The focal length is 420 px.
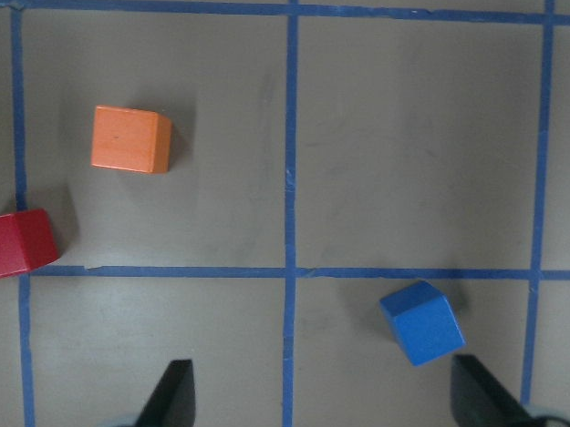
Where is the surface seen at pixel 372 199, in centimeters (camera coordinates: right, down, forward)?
(8.2, -1.3, 39.7)

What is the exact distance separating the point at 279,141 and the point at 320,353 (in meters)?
0.207

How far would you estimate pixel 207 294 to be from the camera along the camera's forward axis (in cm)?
40.0

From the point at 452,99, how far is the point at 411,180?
0.083 metres

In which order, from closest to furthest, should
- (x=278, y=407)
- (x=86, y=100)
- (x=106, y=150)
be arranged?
1. (x=106, y=150)
2. (x=86, y=100)
3. (x=278, y=407)

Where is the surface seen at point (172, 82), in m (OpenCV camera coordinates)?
(-0.100, -0.117, 0.380)

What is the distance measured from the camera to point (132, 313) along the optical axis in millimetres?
399

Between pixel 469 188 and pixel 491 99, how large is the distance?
0.278ft

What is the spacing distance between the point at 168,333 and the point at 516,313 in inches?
13.31

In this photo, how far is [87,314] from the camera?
398mm

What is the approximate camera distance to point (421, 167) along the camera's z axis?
39.6cm

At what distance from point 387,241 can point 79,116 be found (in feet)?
0.994

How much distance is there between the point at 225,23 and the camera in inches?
14.84

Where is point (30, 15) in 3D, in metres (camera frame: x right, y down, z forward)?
(-0.223, -0.174, 0.370)

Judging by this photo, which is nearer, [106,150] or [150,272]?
[106,150]

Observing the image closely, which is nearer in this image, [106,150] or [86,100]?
[106,150]

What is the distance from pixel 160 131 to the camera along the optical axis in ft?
1.143

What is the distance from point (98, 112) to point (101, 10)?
107 millimetres

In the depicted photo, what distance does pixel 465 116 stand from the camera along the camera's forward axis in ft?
1.288

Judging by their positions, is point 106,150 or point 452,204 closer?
point 106,150

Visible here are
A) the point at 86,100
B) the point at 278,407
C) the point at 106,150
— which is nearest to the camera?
the point at 106,150

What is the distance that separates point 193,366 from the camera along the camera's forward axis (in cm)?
40.6

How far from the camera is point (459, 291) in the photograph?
0.409 meters
